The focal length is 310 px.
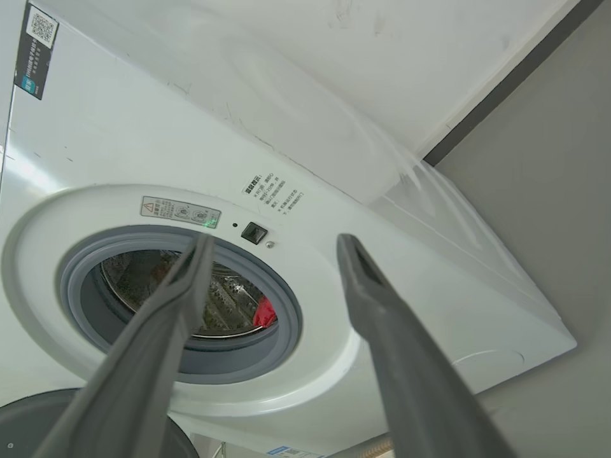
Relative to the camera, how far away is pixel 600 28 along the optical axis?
0.674 m

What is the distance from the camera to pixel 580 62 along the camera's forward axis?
68.6 cm

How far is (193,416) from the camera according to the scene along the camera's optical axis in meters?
0.573

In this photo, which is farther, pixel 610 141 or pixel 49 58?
pixel 610 141

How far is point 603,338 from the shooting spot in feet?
1.484

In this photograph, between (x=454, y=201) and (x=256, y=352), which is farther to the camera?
(x=454, y=201)

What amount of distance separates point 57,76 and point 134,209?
0.138 metres

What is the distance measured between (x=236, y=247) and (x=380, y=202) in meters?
0.165

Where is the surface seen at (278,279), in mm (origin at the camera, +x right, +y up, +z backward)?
(-34, -61, -381)

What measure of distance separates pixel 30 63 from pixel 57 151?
0.072m

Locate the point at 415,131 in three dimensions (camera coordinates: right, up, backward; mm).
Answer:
(297, 267, -887)

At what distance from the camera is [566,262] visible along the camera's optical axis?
54.1 cm

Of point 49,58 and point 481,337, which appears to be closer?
point 49,58

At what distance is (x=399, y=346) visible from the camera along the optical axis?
0.070 m

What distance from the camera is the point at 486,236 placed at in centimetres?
59.1

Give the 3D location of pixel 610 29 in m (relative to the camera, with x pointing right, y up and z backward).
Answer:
(0.622, 0.407, -0.655)

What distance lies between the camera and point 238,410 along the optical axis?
1.869 ft

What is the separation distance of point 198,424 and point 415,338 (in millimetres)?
686

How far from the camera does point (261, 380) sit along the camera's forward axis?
0.530 metres

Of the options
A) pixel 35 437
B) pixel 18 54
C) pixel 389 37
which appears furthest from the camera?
pixel 389 37

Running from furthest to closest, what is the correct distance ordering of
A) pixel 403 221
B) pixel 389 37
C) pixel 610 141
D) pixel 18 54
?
pixel 389 37 > pixel 610 141 > pixel 403 221 > pixel 18 54

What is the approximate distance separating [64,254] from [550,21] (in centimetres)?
103.4

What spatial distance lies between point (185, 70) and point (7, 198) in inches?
8.88
